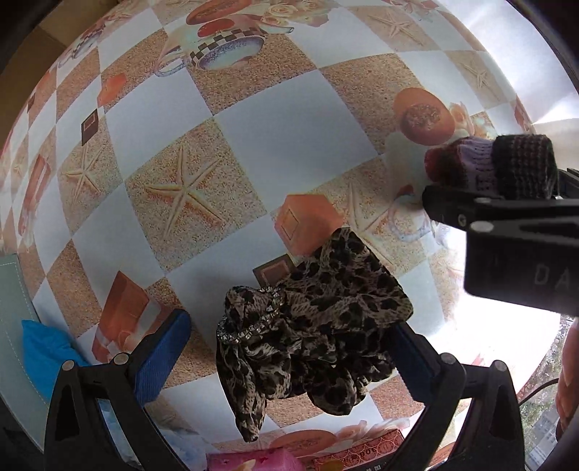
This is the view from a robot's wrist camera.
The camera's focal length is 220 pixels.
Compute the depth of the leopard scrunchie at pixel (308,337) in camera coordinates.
8.1 centimetres.
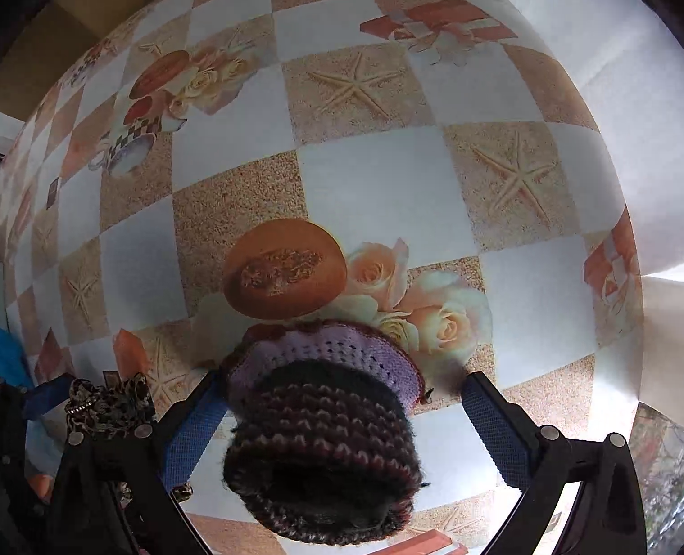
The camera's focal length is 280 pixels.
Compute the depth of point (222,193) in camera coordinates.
11.5 centimetres.
